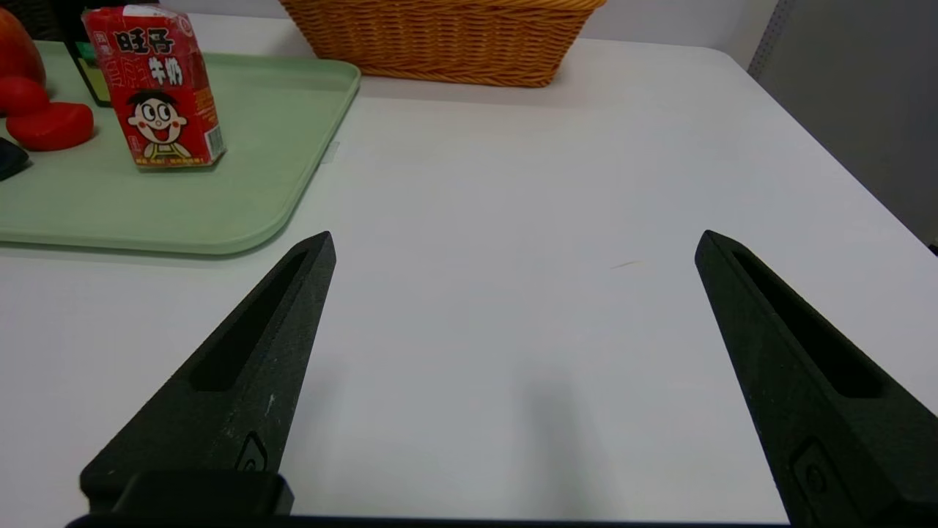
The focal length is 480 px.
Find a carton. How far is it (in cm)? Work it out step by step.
Pixel: (158, 85)
Edge pixels: (111, 102), (206, 69)
Size in pixels = √((206 − 111)² + (102 − 69)²) = 101 px
Actual size ≈ 5.8 cm
Depth = focal length × actual size / size in pixels = 480 × 5.8 / 101 = 27.6 cm
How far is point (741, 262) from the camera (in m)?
0.104
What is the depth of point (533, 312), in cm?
24.3
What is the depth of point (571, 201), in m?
0.317
